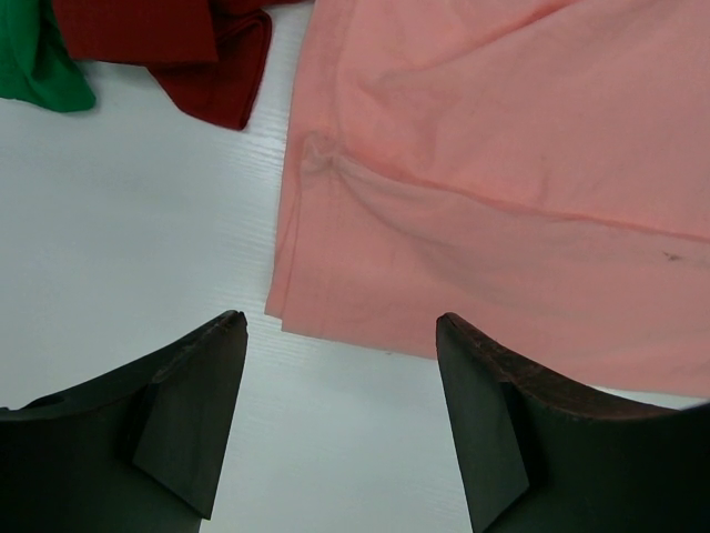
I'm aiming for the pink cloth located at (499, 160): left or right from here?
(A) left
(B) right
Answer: (B)
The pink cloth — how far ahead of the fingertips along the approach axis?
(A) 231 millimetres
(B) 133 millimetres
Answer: (B)
